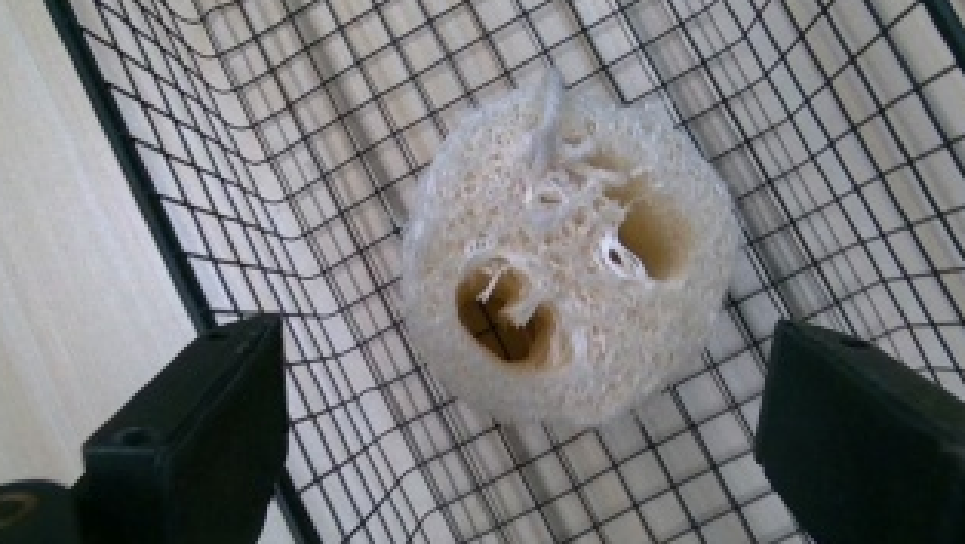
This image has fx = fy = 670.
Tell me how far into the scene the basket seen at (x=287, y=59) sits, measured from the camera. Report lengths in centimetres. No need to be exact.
Maybe 21 centimetres.

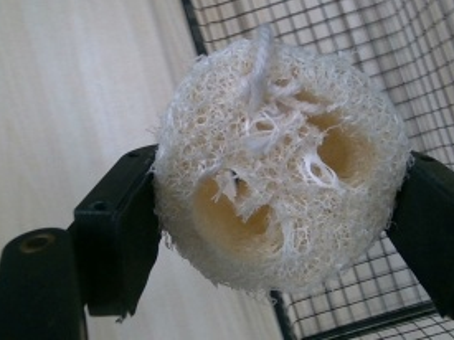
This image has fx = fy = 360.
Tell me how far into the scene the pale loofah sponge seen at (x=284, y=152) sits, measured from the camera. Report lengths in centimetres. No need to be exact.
Maybe 7 centimetres.

